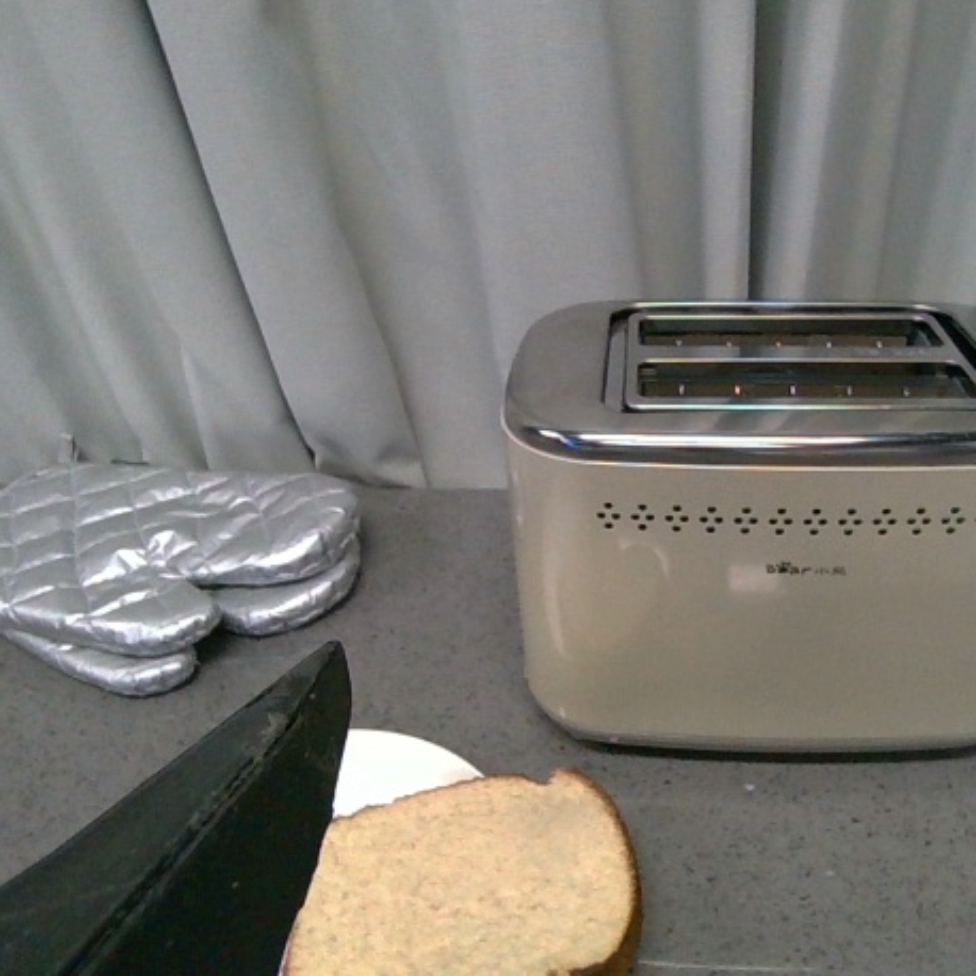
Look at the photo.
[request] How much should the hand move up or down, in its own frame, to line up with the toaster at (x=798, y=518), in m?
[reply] down: 0.110
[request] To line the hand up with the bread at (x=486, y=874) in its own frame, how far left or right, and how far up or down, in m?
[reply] left: 0.058 / down: 0.234
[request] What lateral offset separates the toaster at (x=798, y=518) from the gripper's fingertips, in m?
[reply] right: 0.063
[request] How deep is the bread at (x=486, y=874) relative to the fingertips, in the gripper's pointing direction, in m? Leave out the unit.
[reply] 0.133
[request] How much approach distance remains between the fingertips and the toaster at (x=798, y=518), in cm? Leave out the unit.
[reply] 20.1
